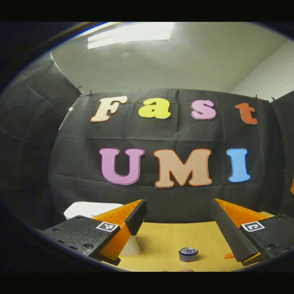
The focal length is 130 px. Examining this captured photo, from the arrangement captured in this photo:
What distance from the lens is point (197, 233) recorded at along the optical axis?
529mm

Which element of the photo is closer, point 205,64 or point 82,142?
point 82,142

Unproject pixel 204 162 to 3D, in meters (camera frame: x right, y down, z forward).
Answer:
(0.330, 0.105, 0.683)

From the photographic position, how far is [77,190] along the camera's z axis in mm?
816

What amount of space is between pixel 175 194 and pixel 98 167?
542 millimetres

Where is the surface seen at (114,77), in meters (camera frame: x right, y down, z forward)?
(-0.716, -1.448, 2.089)

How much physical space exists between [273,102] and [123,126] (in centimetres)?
116.7

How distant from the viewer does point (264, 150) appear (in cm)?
54.7

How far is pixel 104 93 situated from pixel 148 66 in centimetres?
119.3

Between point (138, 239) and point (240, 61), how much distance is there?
256.3 centimetres

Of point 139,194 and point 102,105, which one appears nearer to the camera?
point 139,194

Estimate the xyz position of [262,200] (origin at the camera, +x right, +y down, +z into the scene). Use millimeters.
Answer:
(647, 373, 461)

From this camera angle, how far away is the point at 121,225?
0.09 meters

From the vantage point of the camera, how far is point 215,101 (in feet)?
2.71

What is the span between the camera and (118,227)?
0.08 m

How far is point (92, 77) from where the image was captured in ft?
6.80

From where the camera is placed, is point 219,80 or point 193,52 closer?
point 193,52

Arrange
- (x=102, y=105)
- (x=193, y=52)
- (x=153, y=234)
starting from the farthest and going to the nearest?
1. (x=193, y=52)
2. (x=102, y=105)
3. (x=153, y=234)

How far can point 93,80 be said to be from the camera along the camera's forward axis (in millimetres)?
2169

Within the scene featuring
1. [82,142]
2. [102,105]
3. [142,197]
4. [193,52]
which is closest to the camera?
[142,197]

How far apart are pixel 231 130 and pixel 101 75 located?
8.086 feet

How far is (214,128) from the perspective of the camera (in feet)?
2.39

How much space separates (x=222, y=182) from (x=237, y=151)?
231mm
